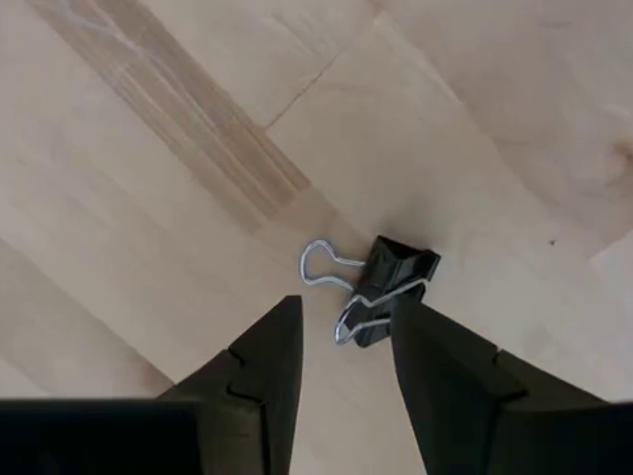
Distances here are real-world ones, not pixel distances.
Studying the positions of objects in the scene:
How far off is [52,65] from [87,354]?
4.19 inches

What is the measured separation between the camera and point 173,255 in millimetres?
145

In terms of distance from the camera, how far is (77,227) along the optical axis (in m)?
0.144

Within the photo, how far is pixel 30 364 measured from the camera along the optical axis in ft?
0.553

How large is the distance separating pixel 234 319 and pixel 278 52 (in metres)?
0.091

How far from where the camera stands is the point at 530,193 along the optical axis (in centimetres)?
12.9

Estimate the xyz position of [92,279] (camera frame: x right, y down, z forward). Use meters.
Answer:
(-0.081, 0.015, 0.151)

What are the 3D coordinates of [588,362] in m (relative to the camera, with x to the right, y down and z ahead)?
(0.095, 0.044, 0.149)

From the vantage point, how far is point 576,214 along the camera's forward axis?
130 mm

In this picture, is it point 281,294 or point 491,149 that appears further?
point 281,294

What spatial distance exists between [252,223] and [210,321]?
0.139ft

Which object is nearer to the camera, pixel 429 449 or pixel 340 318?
pixel 429 449

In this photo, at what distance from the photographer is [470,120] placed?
0.122 metres

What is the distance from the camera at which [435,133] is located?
124mm

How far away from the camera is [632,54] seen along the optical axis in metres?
0.114

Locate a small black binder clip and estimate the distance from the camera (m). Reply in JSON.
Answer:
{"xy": [392, 280], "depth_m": 0.132}

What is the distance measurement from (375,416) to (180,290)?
8.9 cm

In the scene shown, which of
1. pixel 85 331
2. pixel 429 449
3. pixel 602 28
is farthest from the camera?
pixel 85 331
